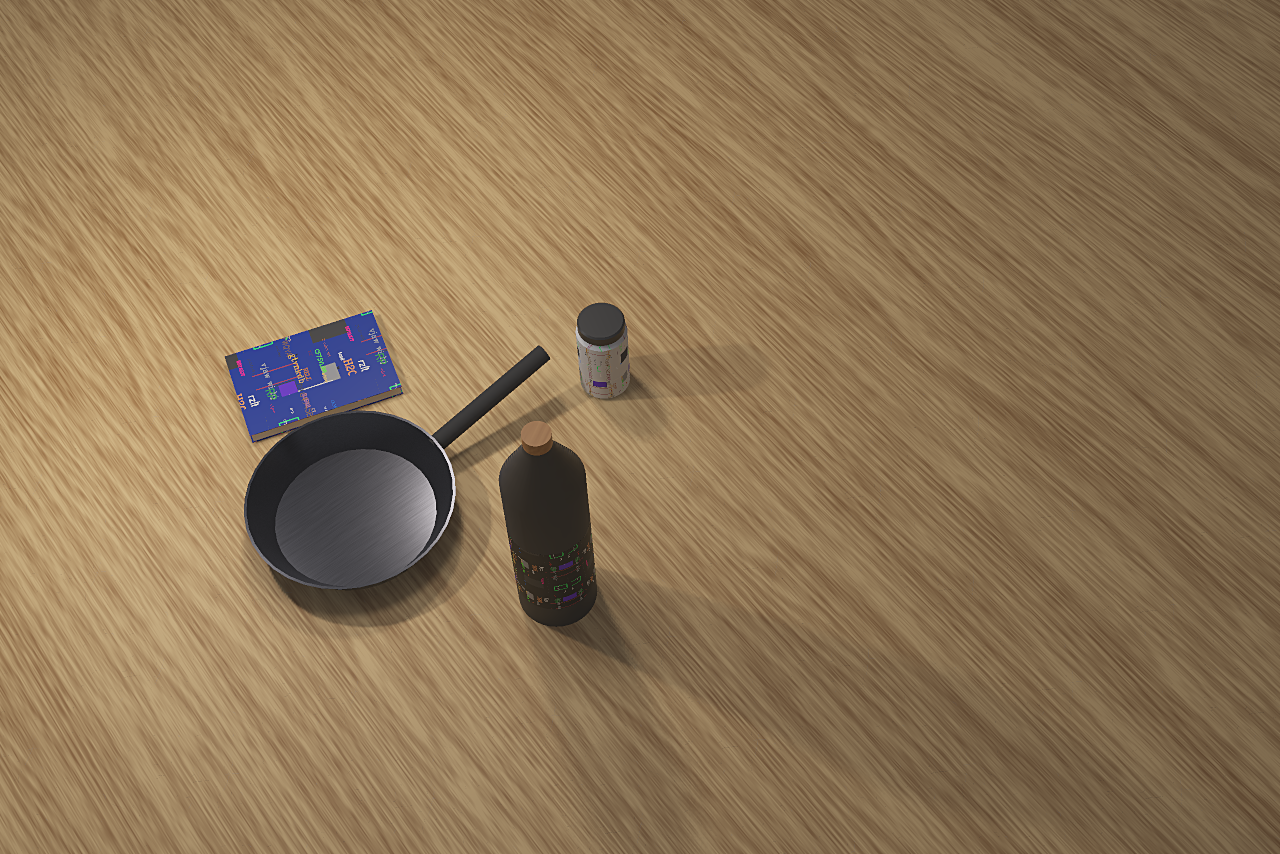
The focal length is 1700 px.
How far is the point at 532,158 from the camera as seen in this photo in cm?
228.3

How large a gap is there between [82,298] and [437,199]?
470mm

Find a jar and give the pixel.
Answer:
(603, 350)

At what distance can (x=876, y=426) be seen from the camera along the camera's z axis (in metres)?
2.017

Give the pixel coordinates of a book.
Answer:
(312, 375)

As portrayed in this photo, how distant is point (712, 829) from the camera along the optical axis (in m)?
1.738

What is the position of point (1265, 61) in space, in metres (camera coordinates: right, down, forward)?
(0.863, -0.504, 2.349)

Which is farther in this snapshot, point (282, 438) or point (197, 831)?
point (282, 438)

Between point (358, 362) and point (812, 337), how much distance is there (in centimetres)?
55.7

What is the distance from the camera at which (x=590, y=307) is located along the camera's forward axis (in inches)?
77.96

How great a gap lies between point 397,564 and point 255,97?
799 mm

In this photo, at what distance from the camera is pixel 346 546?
1.938 metres

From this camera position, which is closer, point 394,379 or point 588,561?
point 588,561

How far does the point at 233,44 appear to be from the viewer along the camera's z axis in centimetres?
242.7

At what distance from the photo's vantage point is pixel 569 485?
168.5 centimetres

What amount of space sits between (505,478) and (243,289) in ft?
2.102

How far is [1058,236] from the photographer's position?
217.8cm

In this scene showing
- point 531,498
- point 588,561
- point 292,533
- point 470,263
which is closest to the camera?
point 531,498

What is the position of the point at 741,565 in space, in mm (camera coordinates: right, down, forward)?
(114, 156, 1914)
